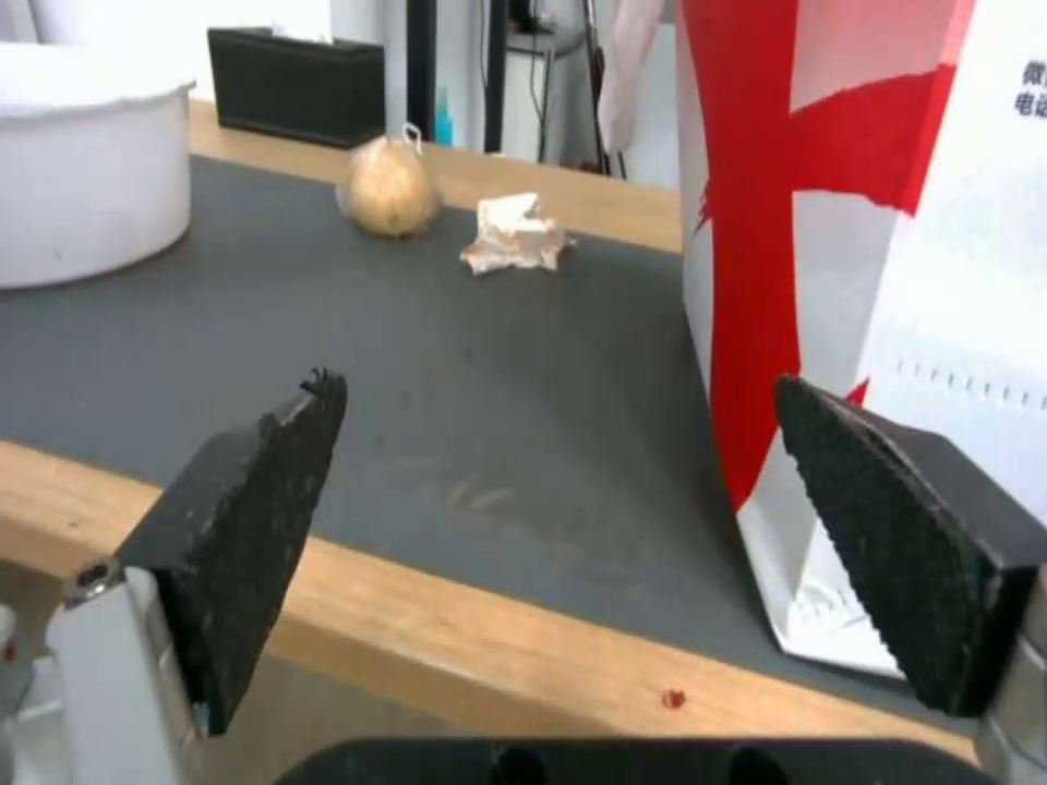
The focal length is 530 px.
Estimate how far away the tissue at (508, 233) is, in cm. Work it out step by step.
True size ≈ 8.4 cm
Edge pixels: (475, 235), (564, 230)
Apparent size = sqrt((564 - 475)^2 + (235 - 230)^2) = 89 px
Distance from the camera = focal length * true size / apparent size = 530 * 8.4 / 89 = 50.0 cm
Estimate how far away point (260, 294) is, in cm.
38.7
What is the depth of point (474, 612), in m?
0.219
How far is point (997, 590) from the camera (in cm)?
7.0
